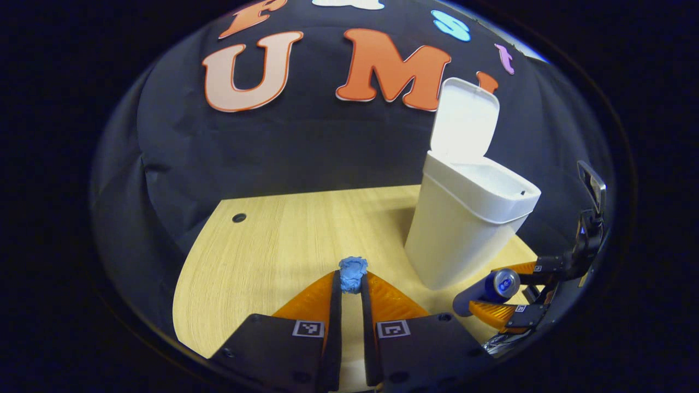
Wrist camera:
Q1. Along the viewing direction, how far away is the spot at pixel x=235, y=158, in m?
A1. 0.502 metres.

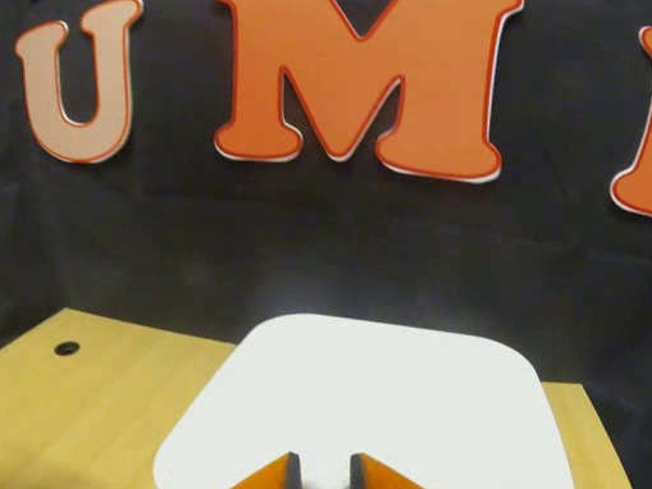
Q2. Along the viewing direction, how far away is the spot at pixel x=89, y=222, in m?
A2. 0.632 metres.

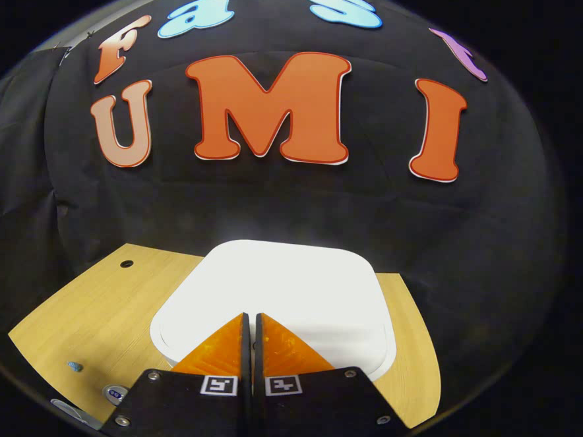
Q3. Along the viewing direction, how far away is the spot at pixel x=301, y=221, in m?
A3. 0.528 metres.

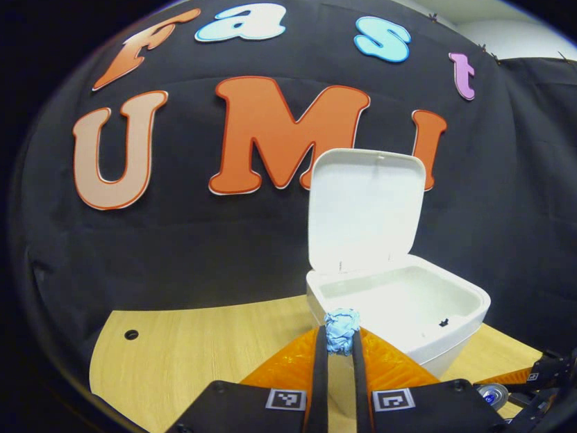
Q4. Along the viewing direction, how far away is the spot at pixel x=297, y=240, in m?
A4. 0.622 metres.

